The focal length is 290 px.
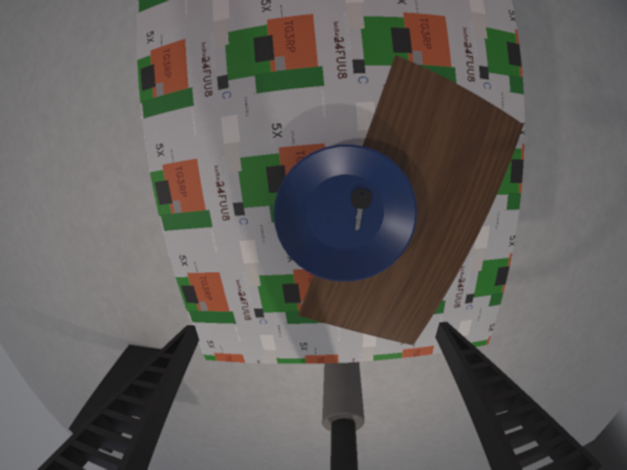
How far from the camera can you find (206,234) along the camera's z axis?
390 mm

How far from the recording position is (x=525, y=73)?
87.9 centimetres

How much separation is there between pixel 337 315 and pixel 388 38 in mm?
392

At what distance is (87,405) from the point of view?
3.372 feet

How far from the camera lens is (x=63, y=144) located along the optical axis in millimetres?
1089

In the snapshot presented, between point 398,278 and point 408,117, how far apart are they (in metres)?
0.222

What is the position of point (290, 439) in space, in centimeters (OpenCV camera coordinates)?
(-17.7, 157.4, 182.9)

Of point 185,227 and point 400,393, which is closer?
point 185,227

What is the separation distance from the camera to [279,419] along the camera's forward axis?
1.723m

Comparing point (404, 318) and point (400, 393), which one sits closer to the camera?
point (404, 318)

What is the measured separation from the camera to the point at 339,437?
0.458 meters

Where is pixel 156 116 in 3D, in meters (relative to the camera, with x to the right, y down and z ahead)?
(-0.215, -0.163, 0.330)

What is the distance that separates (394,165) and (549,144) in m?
1.251

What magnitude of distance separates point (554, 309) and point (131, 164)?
2.471 m

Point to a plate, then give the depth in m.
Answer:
(331, 214), 0.366 m

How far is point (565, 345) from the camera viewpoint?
141.7 cm

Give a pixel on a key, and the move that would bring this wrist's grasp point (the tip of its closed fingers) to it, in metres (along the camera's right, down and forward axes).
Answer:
(361,203), offset (0.058, -0.083, 0.237)

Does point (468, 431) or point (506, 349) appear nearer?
point (506, 349)

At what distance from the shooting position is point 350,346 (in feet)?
1.477
